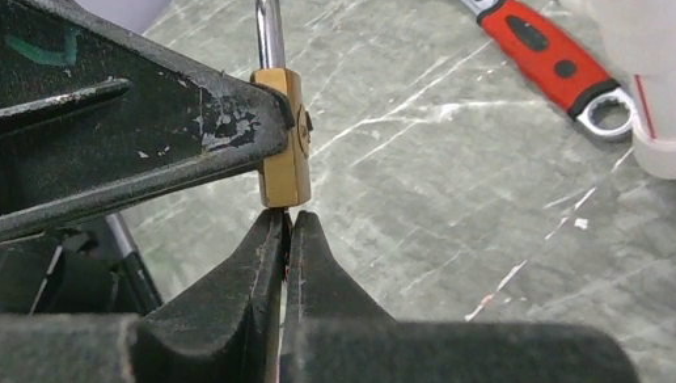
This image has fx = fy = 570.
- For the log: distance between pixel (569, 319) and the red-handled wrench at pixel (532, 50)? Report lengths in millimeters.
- 169 mm
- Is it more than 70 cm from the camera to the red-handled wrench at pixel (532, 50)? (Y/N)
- N
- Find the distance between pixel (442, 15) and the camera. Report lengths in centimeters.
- 43.8 cm
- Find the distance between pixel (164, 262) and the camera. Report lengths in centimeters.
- 48.6 cm
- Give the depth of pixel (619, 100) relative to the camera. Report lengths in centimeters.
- 33.9 cm
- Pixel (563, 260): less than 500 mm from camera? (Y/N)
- Y
